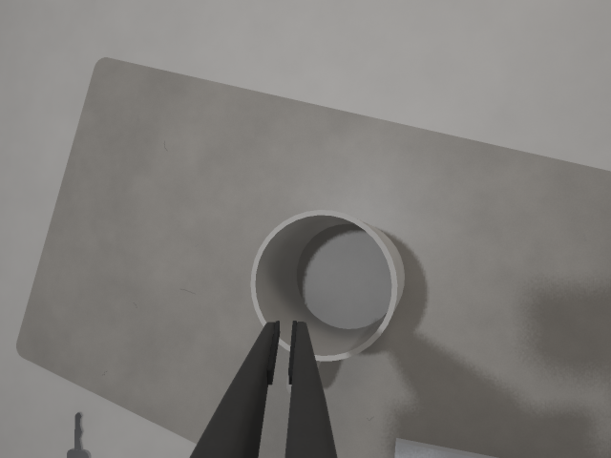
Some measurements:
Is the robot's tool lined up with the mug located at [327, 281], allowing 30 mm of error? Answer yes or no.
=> no
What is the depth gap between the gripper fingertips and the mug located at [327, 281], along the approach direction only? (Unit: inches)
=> roughly 6.3 in
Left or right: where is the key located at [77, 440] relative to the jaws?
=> left
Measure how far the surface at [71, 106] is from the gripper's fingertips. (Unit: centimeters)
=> roughly 36.0 cm
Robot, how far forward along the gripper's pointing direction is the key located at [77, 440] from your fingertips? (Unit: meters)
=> roughly 0.182 m
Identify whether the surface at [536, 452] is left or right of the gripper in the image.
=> right
